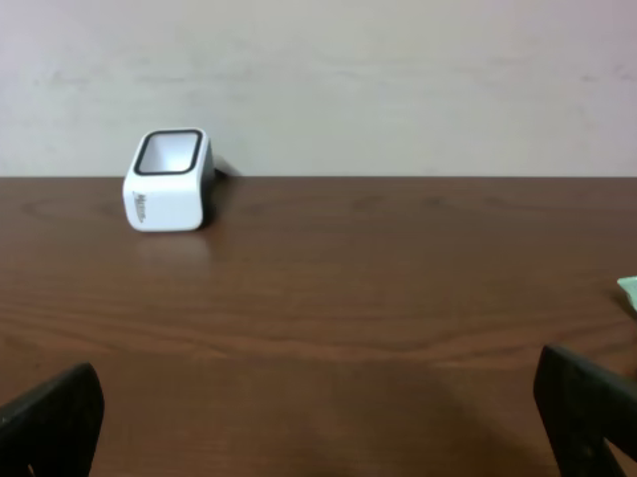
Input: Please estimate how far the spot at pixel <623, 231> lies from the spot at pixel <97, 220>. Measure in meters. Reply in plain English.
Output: The estimated distance from the spot at pixel <97, 220> to the spot at pixel <623, 231> is 0.597 meters.
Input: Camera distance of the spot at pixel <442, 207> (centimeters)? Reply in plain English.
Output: In camera coordinates, the spot at pixel <442, 207> has a depth of 52.4 centimeters.
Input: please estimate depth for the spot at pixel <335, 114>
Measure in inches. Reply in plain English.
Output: The distance between the lens and the spot at pixel <335, 114> is 21.9 inches.
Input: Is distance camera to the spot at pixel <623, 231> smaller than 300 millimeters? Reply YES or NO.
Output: NO
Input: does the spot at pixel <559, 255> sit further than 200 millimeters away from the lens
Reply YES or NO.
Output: YES
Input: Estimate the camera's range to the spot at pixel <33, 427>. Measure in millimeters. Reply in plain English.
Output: The spot at pixel <33, 427> sits 72 millimeters from the camera.
